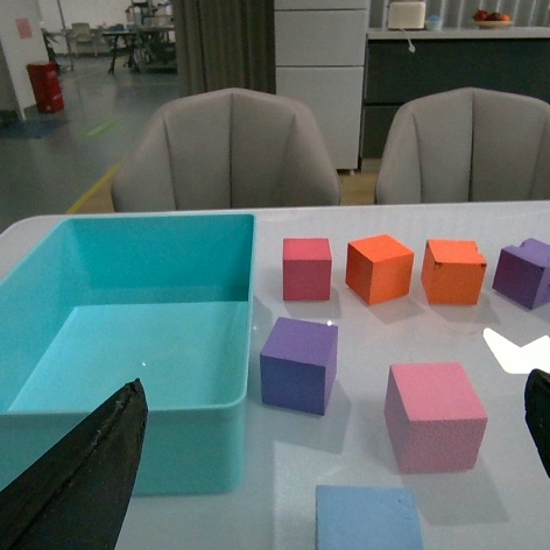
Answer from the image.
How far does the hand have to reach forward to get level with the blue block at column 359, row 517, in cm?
8.9 cm
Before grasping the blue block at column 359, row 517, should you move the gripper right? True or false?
true
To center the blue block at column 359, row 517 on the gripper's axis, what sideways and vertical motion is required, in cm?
right 3.8 cm; down 19.2 cm
